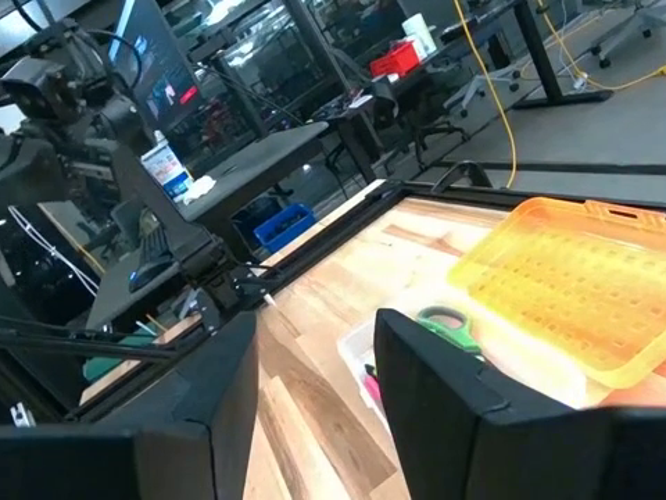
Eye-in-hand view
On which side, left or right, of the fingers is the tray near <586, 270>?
I'd say right.
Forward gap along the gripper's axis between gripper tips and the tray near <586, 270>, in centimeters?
The tray near <586, 270> is 27.0 cm ahead.
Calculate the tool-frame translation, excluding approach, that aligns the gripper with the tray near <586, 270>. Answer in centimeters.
The gripper should go 26.7 cm right and 10.1 cm down.
